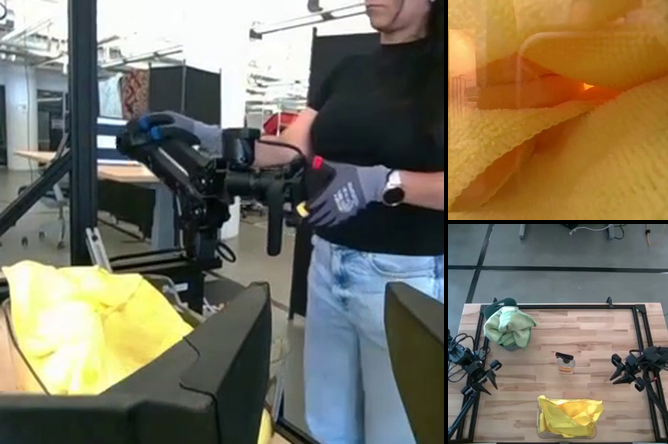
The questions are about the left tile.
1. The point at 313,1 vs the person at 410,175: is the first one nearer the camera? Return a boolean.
false
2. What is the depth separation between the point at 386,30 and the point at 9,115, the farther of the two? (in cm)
The gap is 405.5 centimetres.
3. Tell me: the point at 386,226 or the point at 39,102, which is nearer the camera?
the point at 386,226
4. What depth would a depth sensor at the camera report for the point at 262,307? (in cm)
8.9 centimetres.
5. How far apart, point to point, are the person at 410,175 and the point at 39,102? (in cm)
Looks like 483.8 centimetres.
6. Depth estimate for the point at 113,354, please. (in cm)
36.3 centimetres from the camera.
